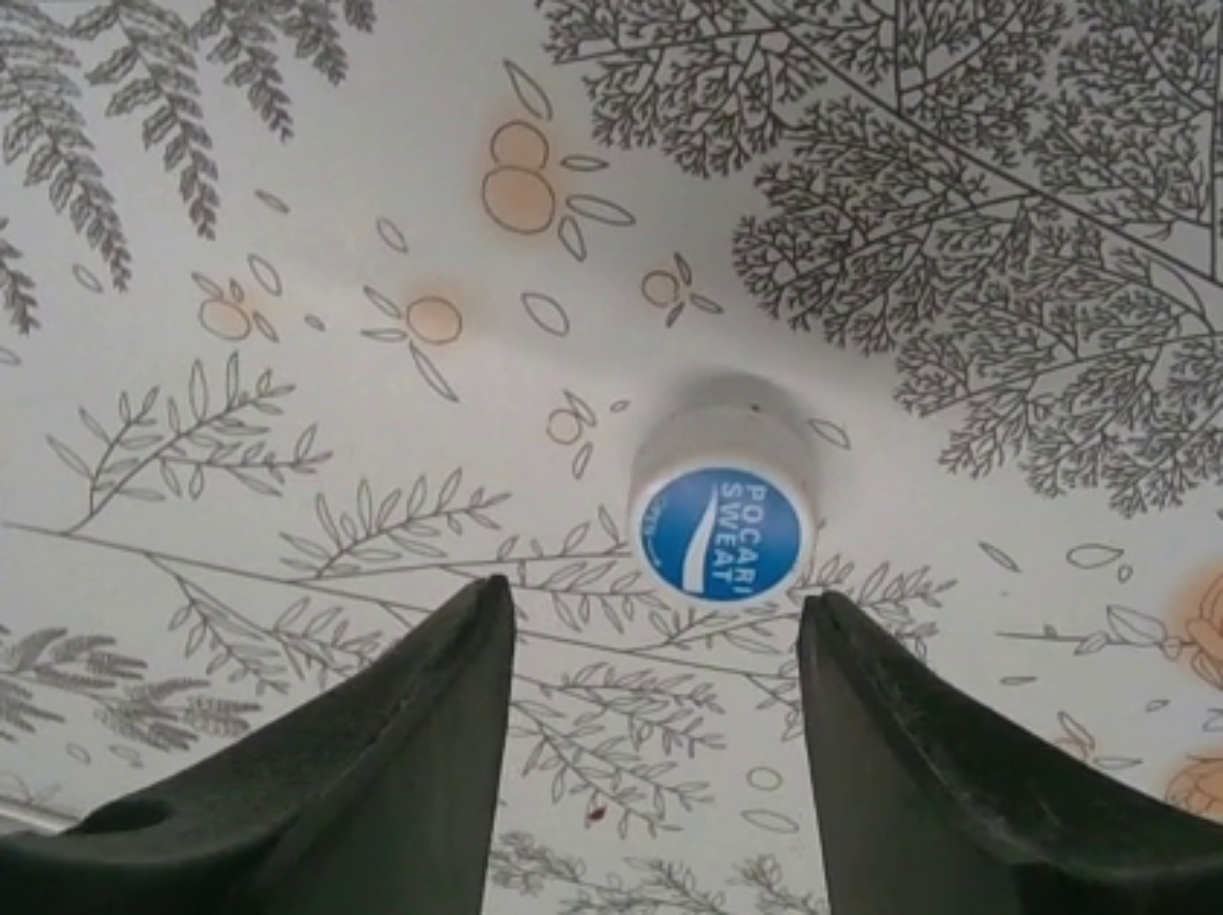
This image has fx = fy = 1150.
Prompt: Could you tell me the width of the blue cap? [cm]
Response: Around 2.6 cm across.

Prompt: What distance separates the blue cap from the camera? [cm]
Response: It's roughly 17.4 cm from the lens.

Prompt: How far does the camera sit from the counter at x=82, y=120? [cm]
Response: I'd estimate 16.7 cm.

